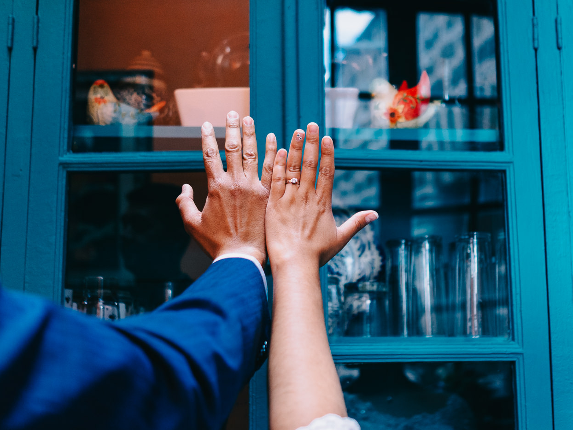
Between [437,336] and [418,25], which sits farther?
[418,25]

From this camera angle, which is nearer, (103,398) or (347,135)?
(103,398)

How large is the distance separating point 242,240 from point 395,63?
708 millimetres

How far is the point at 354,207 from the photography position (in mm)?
1125

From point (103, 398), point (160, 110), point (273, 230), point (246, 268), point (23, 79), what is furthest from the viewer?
point (160, 110)

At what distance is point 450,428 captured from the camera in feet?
3.04

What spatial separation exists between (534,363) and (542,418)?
10cm

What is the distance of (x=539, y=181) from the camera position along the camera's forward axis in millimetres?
897

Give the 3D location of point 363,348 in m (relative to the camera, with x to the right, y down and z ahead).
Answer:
(0.15, 0.26, 0.85)

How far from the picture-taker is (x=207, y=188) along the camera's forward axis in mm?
927

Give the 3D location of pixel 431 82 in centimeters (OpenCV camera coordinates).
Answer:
(36, -33, 107)

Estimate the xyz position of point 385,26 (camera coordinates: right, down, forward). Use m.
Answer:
(0.25, -0.48, 1.10)

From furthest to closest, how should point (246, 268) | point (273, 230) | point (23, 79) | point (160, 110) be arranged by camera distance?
point (160, 110)
point (23, 79)
point (273, 230)
point (246, 268)

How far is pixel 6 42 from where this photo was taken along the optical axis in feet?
2.84

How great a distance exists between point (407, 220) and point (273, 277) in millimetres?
654

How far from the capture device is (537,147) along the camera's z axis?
910 millimetres

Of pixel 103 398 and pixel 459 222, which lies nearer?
pixel 103 398

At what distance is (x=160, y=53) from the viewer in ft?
3.65

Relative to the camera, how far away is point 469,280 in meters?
1.00

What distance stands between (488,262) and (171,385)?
2.75 feet

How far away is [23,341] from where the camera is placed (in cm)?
30

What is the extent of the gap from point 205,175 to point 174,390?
59 cm

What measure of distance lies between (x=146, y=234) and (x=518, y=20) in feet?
3.47
